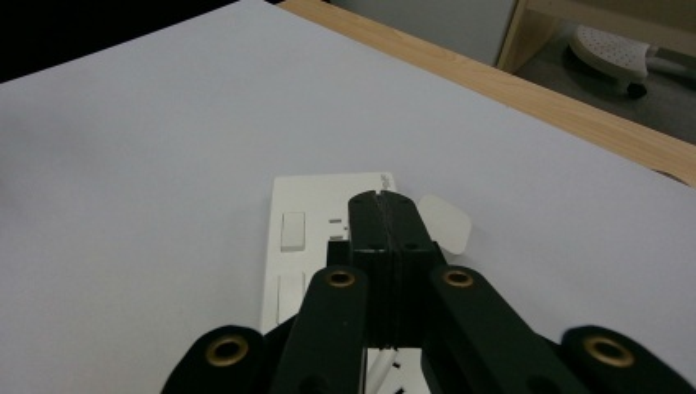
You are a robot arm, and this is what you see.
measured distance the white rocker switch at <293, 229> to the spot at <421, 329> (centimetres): 15.2
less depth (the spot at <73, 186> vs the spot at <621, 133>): spot at <73, 186>
